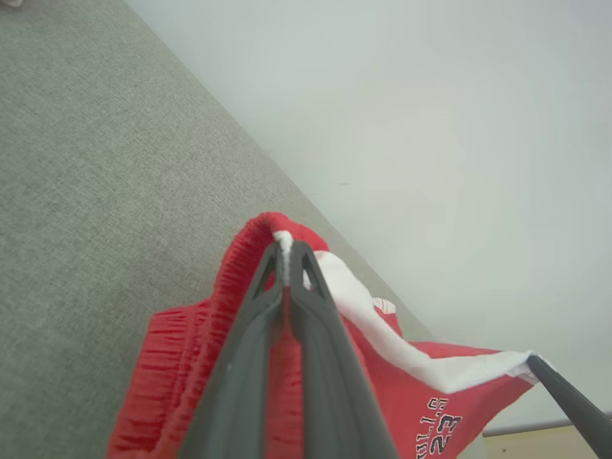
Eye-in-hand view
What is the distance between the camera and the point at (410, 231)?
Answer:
around 593 mm
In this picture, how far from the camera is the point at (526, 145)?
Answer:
around 493 mm
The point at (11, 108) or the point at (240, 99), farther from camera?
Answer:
the point at (240, 99)
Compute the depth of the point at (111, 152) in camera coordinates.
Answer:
around 168 mm
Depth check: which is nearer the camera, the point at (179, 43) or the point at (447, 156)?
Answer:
the point at (179, 43)
